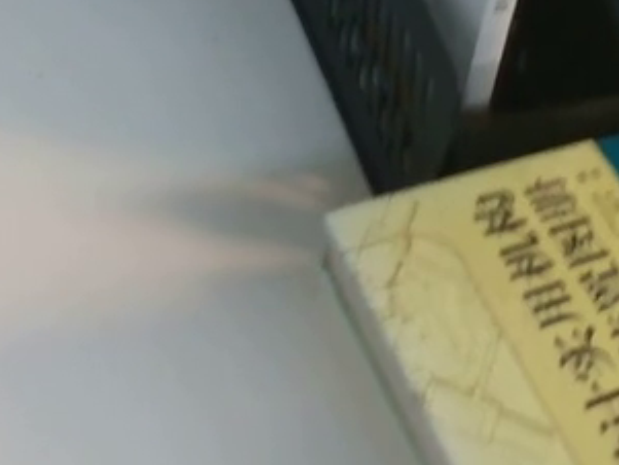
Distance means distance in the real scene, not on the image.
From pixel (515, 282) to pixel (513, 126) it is 7.6 cm.
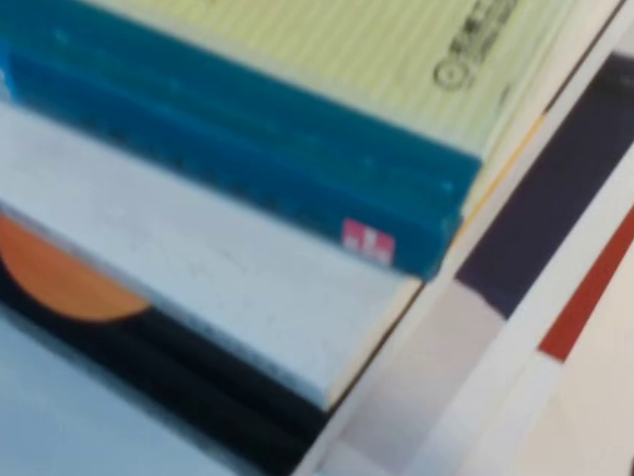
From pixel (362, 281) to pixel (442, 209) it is 2.3 cm.
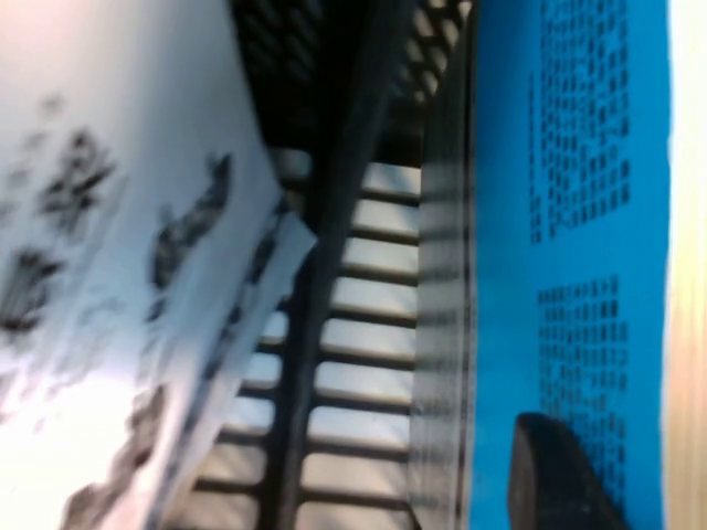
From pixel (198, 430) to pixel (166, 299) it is 10.6 cm.
